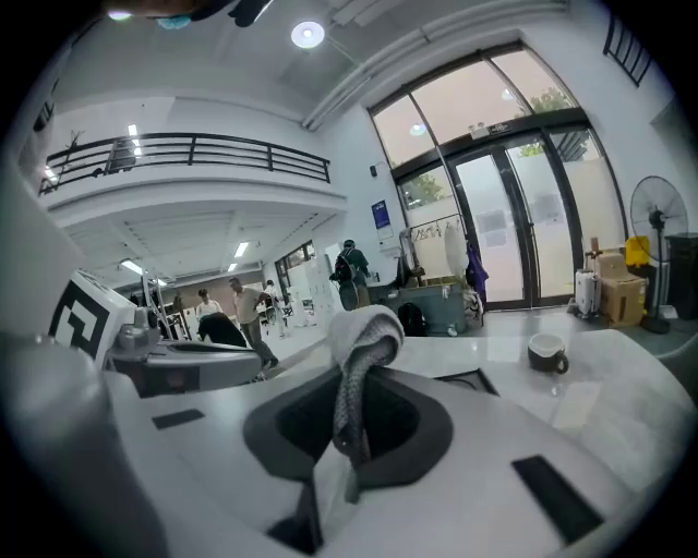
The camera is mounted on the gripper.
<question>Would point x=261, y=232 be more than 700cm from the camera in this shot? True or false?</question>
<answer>false</answer>
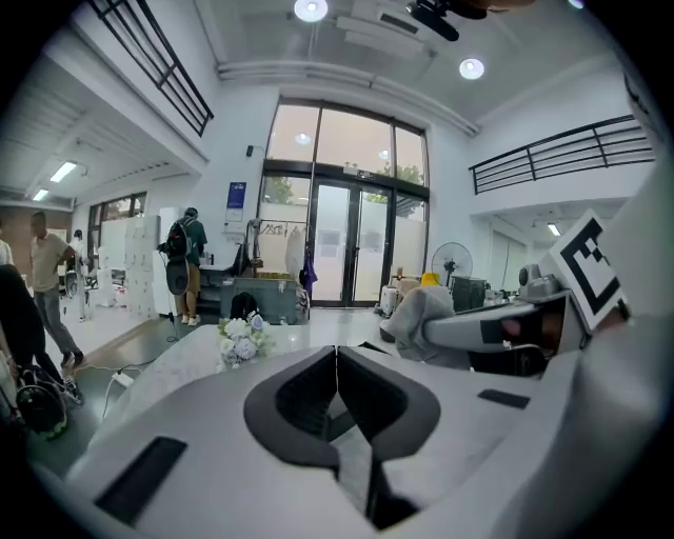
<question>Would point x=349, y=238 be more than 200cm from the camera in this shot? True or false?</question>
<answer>true</answer>
